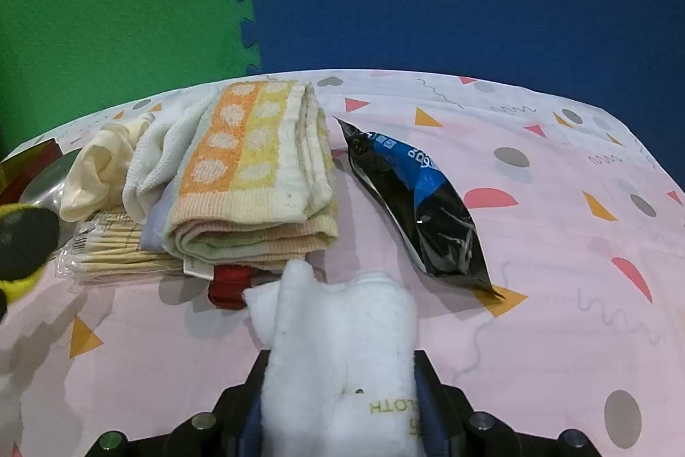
The black-and-blue snack packet: how wide, in m? Number only. 0.036
Which of the white cloth located at x=341, y=418 or the black-and-blue snack packet is the shorter distance from the camera? white cloth
How far is the black-and-blue snack packet located at x=432, y=218 located from the white cloth located at x=341, y=418, in m? Number only. 0.094
